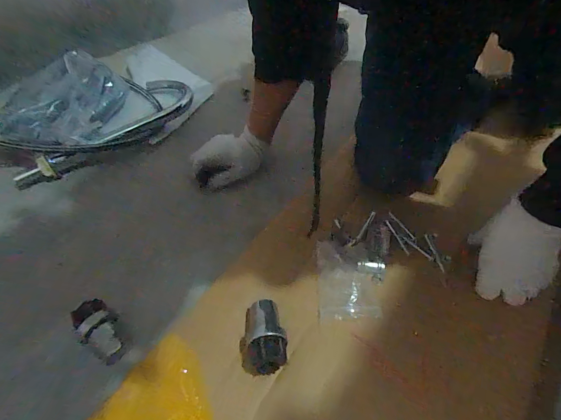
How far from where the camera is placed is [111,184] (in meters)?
0.54

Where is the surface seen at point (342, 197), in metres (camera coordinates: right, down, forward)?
(0.096, -0.020, 0.502)

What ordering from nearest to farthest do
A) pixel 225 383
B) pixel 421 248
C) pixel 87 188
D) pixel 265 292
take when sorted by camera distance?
pixel 225 383, pixel 265 292, pixel 421 248, pixel 87 188

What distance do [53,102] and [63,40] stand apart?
24.4cm

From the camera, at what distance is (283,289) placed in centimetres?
39.0

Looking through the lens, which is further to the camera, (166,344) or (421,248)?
(421,248)

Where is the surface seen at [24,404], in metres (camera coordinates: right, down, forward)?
(-0.266, 0.202, 0.339)

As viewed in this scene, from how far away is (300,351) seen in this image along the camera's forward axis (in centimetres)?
34.5

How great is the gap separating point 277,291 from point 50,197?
38.6 cm

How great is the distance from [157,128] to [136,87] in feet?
0.57

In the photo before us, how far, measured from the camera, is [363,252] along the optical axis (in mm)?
411

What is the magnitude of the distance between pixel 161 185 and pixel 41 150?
0.18m

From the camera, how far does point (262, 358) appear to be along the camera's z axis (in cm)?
30.8

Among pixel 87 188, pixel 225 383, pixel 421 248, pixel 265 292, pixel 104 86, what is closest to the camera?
pixel 225 383

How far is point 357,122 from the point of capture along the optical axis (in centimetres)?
49.3

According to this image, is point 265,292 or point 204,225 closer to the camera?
point 265,292

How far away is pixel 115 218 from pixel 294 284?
32.8cm

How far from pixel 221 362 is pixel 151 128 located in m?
0.43

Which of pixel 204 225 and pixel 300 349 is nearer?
pixel 300 349

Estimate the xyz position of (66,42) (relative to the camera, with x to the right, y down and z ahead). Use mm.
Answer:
(-442, -347, 673)

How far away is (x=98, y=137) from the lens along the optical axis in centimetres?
55.1

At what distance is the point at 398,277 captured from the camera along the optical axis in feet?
1.33

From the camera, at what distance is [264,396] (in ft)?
1.03
